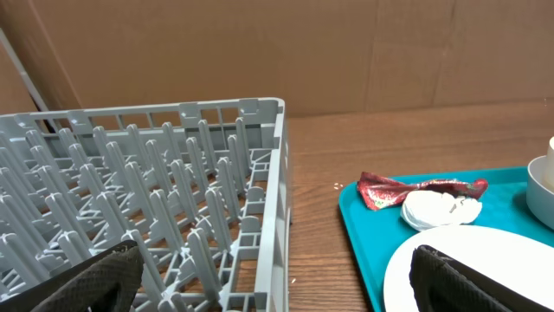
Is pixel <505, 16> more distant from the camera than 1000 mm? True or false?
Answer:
false
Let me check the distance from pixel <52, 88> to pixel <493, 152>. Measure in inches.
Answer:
33.2 in
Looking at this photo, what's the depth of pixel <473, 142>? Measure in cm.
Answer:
46.8 cm
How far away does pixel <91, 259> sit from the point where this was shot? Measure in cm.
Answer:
7.6 cm
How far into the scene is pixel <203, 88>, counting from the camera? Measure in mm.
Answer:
589 mm
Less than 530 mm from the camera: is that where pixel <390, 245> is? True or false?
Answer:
true
